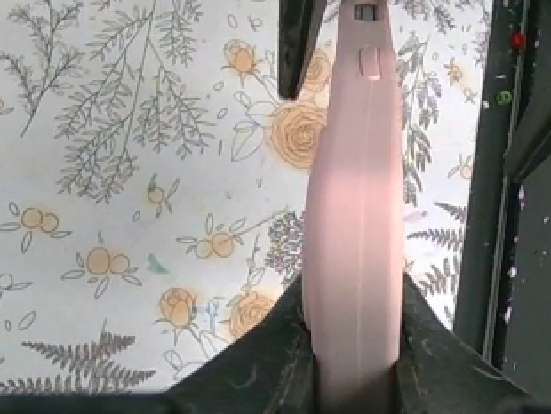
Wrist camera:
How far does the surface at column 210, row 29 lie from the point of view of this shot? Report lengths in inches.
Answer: 15.3
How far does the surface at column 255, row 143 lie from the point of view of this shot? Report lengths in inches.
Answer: 15.0
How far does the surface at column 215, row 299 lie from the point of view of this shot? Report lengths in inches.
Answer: 14.2
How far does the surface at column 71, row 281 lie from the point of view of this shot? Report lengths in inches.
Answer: 13.6
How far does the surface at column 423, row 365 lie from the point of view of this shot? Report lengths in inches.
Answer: 3.6
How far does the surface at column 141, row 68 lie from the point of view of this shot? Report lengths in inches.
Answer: 14.7
